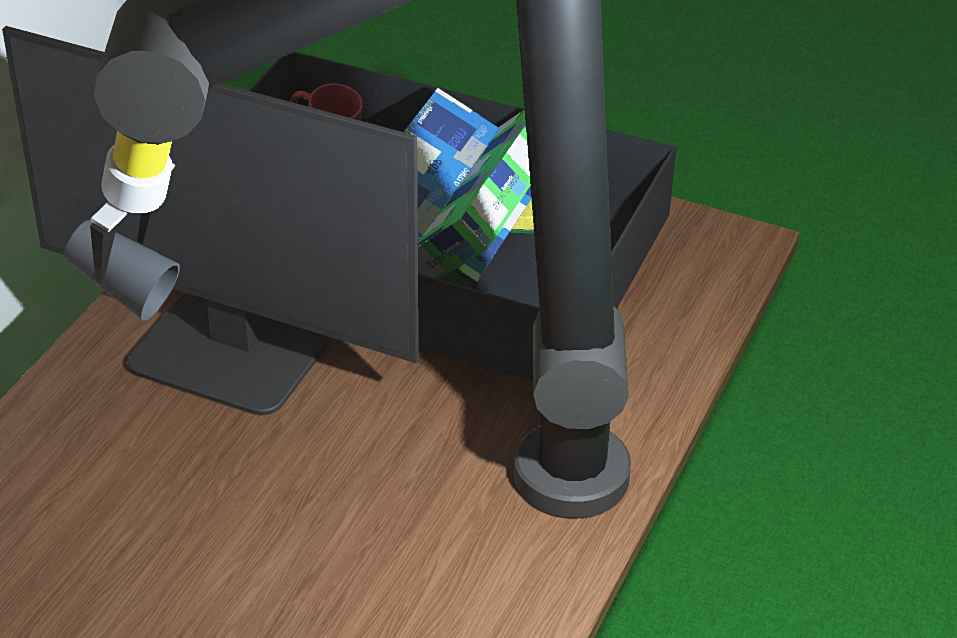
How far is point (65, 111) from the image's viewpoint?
2.226 m

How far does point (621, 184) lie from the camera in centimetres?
261.7

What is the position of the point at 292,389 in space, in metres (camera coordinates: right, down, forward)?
(-0.234, 0.088, 2.325)

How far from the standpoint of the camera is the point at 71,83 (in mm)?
2193

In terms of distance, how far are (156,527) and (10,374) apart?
2.048 ft

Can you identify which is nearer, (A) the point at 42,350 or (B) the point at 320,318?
(B) the point at 320,318

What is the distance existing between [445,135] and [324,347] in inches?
14.12

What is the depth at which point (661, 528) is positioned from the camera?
3.161 meters

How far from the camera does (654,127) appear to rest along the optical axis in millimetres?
4069

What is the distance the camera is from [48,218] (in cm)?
235.9

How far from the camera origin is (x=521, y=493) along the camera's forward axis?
7.204 feet

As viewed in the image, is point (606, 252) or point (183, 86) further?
point (606, 252)

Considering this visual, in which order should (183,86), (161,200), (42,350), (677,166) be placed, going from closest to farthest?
(183,86)
(161,200)
(42,350)
(677,166)

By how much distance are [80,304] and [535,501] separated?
3.107 ft

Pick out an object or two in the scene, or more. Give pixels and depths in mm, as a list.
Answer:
- monitor [238, 225]: 2224 mm

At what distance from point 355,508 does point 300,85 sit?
2.648 ft

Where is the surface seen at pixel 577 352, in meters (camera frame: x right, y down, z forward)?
(0.109, 0.037, 2.034)

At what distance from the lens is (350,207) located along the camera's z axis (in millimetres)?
2130
